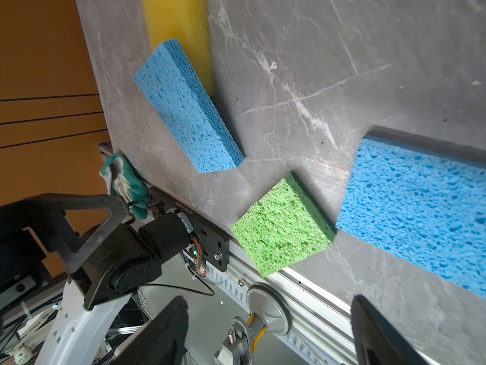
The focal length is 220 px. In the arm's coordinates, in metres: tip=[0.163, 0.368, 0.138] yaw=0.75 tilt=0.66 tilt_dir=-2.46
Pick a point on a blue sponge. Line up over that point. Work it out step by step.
Blue sponge: pixel (166, 79)
Going straight down, the gripper lands at: (349, 202)
Error right in the picture: about -0.169 m
Error up in the picture: about 0.082 m
Picture right, in the arm's axes = (cos(yaw), sin(yaw)) = (cos(0.75), sin(0.75)) = (0.732, 0.682)
Picture up, in the arm's axes = (-sin(yaw), cos(yaw)) = (-0.682, 0.732)
Move = error right * picture right + error up * picture up = -0.169 * (0.732, 0.682) + 0.082 * (-0.682, 0.732) = (-0.180, -0.055) m
New position = tip + move = (0.163, 0.368) + (-0.180, -0.055) = (-0.017, 0.313) m
Distance to move = sqrt((-0.180)^2 + (-0.055)^2) = 0.188 m
Lined up before the move (within 0.02 m)? 0.188 >= 0.02, so no
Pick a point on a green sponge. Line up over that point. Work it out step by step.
Green sponge: pixel (283, 231)
Going straight down, the gripper lands at: (349, 202)
Error right in the picture: about -0.056 m
Error up in the picture: about -0.046 m
Picture right, in the arm's axes = (cos(yaw), sin(yaw)) = (cos(0.75), sin(0.75)) = (0.732, 0.682)
Picture up, in the arm's axes = (-sin(yaw), cos(yaw)) = (-0.682, 0.732)
Move = error right * picture right + error up * picture up = -0.056 * (0.732, 0.682) + (-0.046) * (-0.682, 0.732) = (-0.010, -0.072) m
New position = tip + move = (0.163, 0.368) + (-0.010, -0.072) = (0.153, 0.296) m
Distance to move = sqrt((-0.010)^2 + (-0.072)^2) = 0.073 m
Lined up before the move (within 0.02 m)? 0.073 >= 0.02, so no
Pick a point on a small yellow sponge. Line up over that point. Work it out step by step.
Small yellow sponge: pixel (175, 13)
Going straight down, the gripper lands at: (349, 202)
Error right in the picture: about -0.171 m
Error up in the picture: about 0.135 m
Picture right, in the arm's axes = (cos(yaw), sin(yaw)) = (cos(0.75), sin(0.75)) = (0.732, 0.682)
Picture up, in the arm's axes = (-sin(yaw), cos(yaw)) = (-0.682, 0.732)
Move = error right * picture right + error up * picture up = -0.171 * (0.732, 0.682) + 0.135 * (-0.682, 0.732) = (-0.217, -0.018) m
New position = tip + move = (0.163, 0.368) + (-0.217, -0.018) = (-0.054, 0.350) m
Distance to move = sqrt((-0.217)^2 + (-0.018)^2) = 0.218 m
Lined up before the move (within 0.02 m)? 0.218 >= 0.02, so no
